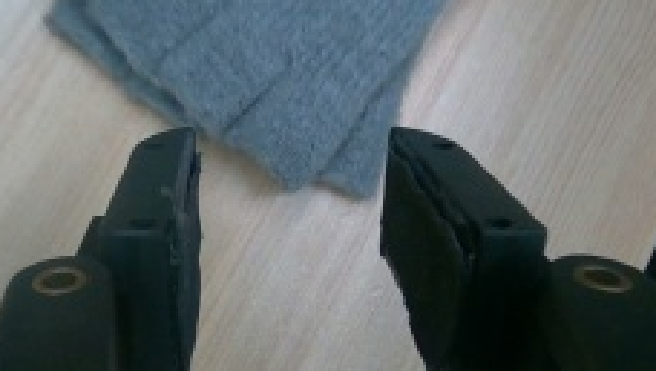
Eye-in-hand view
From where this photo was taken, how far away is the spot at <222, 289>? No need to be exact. Roughly 0.16 m from the viewpoint.
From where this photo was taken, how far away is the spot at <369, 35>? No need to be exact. Roughly 0.17 m from the viewpoint.
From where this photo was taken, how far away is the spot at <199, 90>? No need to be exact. Roughly 0.16 m from the viewpoint.
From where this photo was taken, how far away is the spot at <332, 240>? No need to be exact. Roughly 0.17 m from the viewpoint.
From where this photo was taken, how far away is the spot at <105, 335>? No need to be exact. Roughly 0.06 m from the viewpoint.
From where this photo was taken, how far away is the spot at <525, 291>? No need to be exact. Roughly 0.08 m from the viewpoint.
